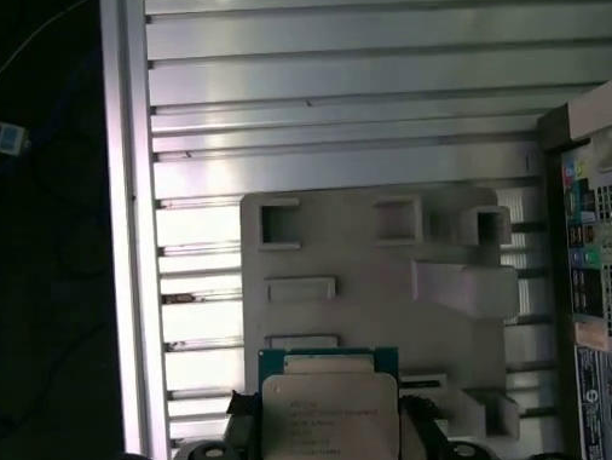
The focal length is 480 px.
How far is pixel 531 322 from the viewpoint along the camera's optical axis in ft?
1.35

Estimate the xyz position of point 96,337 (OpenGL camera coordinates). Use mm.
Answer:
(-528, -270, -1193)

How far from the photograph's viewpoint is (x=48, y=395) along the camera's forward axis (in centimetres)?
118.4

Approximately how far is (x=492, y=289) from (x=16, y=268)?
1.24 metres

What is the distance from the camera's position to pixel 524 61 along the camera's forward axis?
1.379 ft

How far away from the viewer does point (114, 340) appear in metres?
1.20

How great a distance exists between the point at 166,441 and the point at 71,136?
3.380ft

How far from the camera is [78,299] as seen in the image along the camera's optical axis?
46.98 inches

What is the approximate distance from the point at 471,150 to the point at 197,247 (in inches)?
9.78

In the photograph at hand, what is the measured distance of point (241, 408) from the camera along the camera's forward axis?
0.14 meters

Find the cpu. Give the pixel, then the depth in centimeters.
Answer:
(329, 436), 14.7 centimeters

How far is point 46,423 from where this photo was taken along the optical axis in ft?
3.88

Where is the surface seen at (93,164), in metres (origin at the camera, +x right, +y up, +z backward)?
(-0.539, 0.167, -1.206)

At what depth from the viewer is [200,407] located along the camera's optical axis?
1.301ft

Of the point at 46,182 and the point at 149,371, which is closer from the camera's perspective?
the point at 149,371

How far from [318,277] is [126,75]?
23.9 centimetres

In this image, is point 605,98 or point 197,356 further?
point 197,356

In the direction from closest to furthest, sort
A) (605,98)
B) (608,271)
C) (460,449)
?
(460,449) < (605,98) < (608,271)
